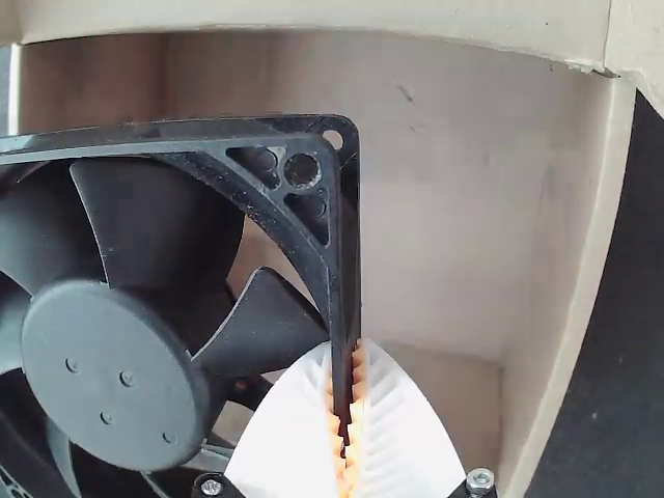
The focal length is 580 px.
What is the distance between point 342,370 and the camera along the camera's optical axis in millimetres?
126

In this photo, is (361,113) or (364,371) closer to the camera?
(364,371)

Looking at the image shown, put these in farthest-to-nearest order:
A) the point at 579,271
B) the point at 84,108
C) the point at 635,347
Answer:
the point at 635,347, the point at 84,108, the point at 579,271

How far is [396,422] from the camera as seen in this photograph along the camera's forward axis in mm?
117

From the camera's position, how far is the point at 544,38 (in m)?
0.105

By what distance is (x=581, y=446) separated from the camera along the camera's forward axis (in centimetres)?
23.0

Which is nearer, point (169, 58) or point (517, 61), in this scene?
point (517, 61)

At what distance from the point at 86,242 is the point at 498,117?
145mm

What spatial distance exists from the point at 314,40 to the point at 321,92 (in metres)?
0.021

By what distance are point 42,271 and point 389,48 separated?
0.143 m

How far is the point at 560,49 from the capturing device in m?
0.105

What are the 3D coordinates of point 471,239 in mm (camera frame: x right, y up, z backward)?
(50, 8, -213)

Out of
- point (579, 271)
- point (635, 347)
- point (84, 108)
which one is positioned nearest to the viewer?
point (579, 271)

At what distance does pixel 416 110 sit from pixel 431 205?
0.037 meters

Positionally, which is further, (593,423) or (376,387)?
(593,423)

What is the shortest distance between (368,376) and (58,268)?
0.266 feet

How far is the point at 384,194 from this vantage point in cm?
21.8

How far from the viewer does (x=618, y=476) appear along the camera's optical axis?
230 mm

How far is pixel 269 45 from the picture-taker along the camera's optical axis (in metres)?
0.210

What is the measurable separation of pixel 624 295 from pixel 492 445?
81 mm

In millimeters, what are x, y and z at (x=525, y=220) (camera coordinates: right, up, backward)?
(69, 15, -204)

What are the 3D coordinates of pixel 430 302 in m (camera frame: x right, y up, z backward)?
(0.036, -0.016, -0.227)

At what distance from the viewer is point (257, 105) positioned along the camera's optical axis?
0.723ft
